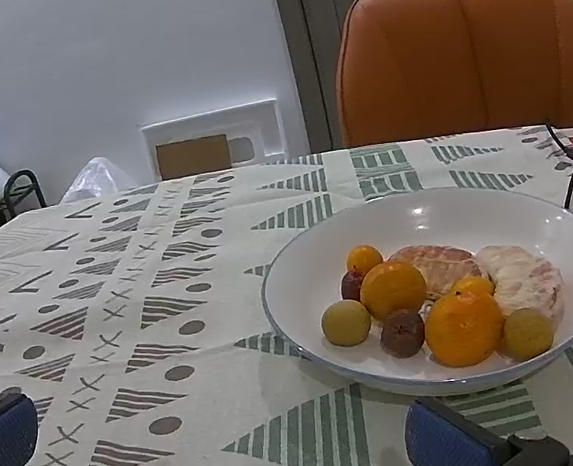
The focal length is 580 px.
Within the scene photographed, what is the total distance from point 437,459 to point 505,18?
868 millimetres

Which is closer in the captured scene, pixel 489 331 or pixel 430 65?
pixel 489 331

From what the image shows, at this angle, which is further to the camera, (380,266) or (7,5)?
(7,5)

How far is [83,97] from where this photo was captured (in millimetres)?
1861

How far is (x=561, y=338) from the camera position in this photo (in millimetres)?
267

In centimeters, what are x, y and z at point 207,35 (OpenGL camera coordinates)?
(-23.9, 62.7, -175.0)

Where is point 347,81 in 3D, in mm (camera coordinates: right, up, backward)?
(89, 213, -795)

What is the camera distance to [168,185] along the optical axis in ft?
2.197

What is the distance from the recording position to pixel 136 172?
6.434 feet

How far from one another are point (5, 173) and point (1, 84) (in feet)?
1.100

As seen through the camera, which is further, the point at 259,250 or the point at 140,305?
the point at 259,250

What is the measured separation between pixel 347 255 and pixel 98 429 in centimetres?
19.4

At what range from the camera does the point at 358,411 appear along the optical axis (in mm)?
286

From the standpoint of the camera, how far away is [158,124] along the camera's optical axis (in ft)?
6.088

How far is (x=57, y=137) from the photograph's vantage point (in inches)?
75.85

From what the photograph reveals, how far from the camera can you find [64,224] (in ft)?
2.069

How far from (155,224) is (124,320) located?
6.71 inches

